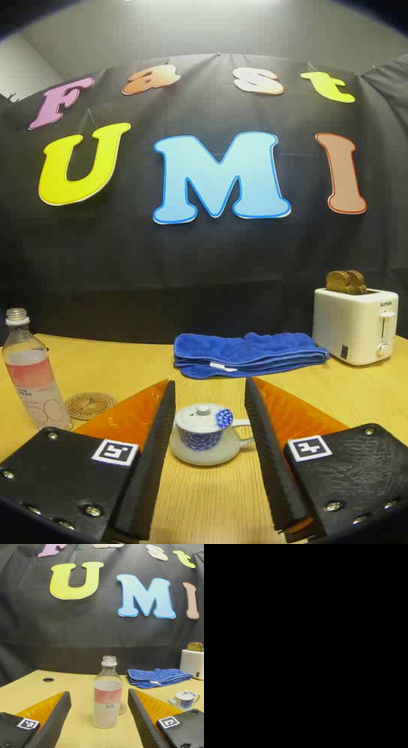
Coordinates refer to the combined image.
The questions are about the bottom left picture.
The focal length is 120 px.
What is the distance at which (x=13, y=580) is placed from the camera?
603 mm

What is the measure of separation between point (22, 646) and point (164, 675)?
848 millimetres

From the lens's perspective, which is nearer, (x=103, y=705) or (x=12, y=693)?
(x=103, y=705)

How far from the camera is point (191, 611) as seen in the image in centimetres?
67.6

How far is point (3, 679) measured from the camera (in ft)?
2.08

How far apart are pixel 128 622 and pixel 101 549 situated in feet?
2.26

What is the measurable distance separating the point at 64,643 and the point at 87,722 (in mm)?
499

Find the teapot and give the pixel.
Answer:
[185,700]

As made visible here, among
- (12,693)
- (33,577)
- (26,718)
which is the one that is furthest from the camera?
(33,577)

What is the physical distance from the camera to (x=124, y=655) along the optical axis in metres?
0.68

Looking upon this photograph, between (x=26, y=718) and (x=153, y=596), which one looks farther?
(x=153, y=596)

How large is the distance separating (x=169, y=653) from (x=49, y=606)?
813 mm

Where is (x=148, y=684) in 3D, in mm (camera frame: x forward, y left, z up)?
(521, -220, -205)

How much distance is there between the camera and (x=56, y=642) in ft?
2.15

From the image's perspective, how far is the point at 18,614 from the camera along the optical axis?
625 millimetres

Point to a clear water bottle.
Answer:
(107,693)

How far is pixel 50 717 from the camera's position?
84mm

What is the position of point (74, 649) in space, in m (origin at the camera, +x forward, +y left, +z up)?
(0.669, 0.154, -0.027)

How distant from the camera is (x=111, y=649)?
2.219 feet
